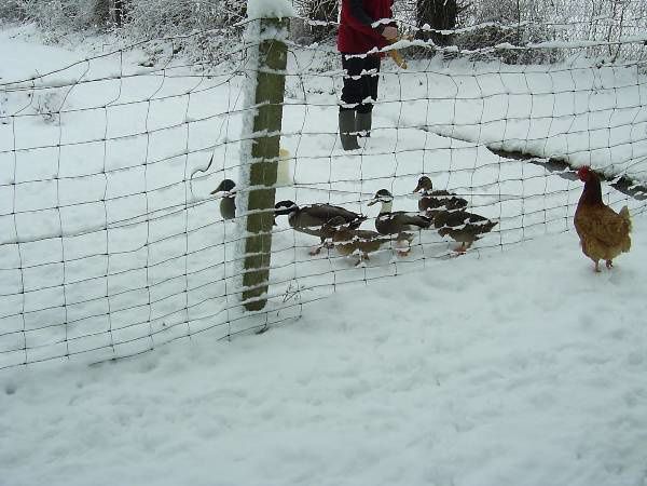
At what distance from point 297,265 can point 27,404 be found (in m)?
1.83

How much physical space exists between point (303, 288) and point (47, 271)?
5.57 ft

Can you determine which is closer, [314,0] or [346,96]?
[346,96]

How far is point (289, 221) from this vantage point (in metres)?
4.12

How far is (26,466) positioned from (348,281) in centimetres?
202

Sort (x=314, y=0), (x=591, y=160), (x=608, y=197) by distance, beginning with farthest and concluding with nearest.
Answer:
1. (x=314, y=0)
2. (x=591, y=160)
3. (x=608, y=197)

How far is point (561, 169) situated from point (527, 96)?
2861 mm

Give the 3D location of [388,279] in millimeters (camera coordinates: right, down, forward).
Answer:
(415, 230, 3762)

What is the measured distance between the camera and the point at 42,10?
1962 cm

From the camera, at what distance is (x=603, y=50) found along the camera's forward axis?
9.33 meters

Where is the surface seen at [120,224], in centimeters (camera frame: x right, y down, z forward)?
(-152, -14, 443)

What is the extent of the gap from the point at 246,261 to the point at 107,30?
17.1 meters

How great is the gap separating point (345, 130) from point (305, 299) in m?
3.34

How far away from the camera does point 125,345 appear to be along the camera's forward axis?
308cm

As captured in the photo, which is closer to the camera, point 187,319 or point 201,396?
point 201,396

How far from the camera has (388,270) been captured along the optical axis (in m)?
3.92

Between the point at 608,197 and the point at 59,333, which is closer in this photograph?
the point at 59,333

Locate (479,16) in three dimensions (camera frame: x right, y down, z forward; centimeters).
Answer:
(290, -421, 1102)

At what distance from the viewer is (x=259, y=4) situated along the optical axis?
112 inches

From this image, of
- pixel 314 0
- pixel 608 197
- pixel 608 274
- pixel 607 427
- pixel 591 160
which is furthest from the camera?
pixel 314 0

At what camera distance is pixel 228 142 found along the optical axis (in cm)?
311

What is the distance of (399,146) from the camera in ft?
22.8

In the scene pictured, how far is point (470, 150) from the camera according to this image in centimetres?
669
